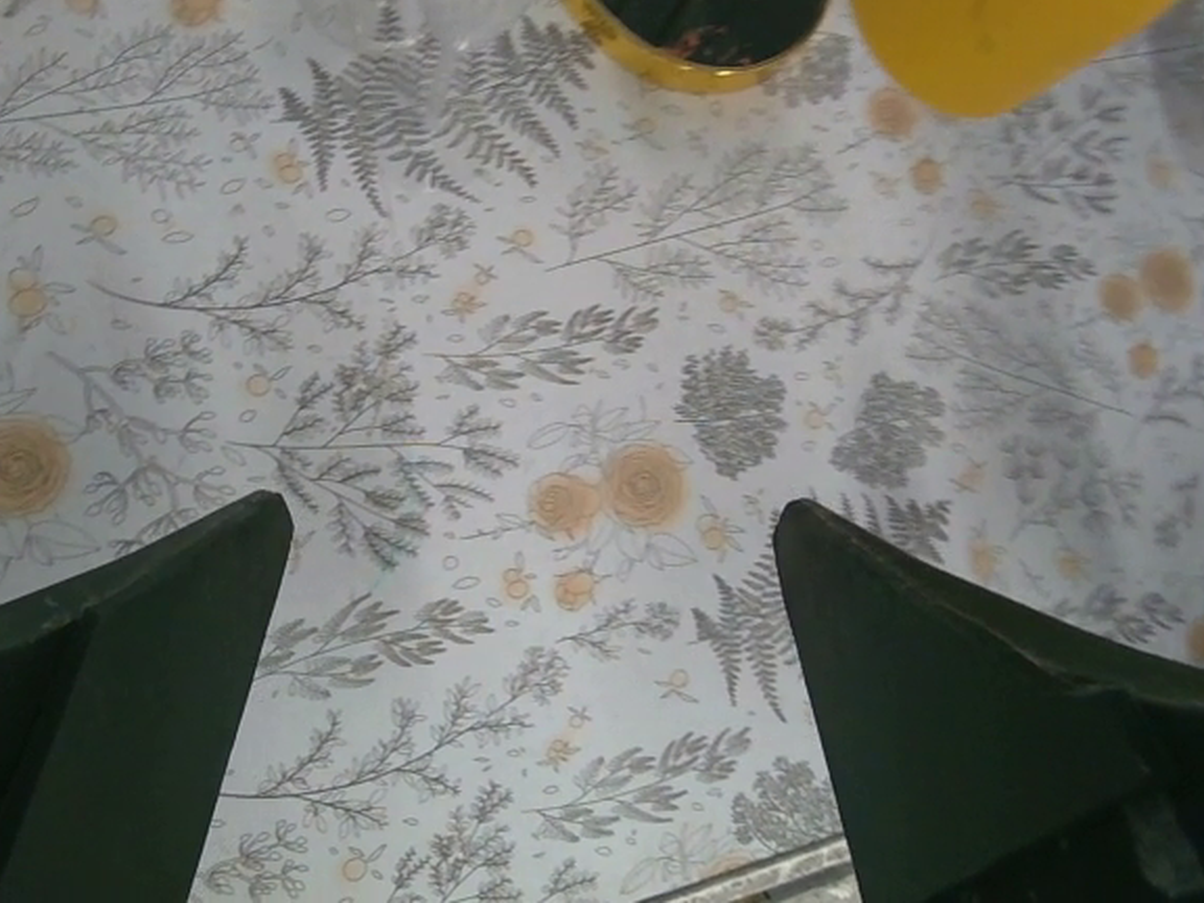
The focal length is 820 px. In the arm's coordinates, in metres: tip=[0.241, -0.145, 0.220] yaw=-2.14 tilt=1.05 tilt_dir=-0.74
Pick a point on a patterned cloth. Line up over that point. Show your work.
Patterned cloth: at (540, 354)
Spot straight below the gripper: (394, 524)
Offset right in the image ~ 0.063 m
Offset up in the image ~ 0.077 m
Image right, in the arm's axes = (cos(yaw), sin(yaw)) = (cos(-2.14), sin(-2.14)) = (-0.539, -0.842)
Image up, in the arm's axes = (-sin(yaw), cos(yaw)) = (0.842, -0.539)
Move = offset right * image right + offset up * image up = 0.063 * (-0.539, -0.842) + 0.077 * (0.842, -0.539) = (0.031, -0.095) m
Goal = tip + move = (0.241, -0.145) + (0.031, -0.095) = (0.272, -0.240) m
Distance to move = sqrt(0.031**2 + (-0.095)**2) = 0.100 m
Already lined up (within 0.02 m)? 0.100 >= 0.02, so no
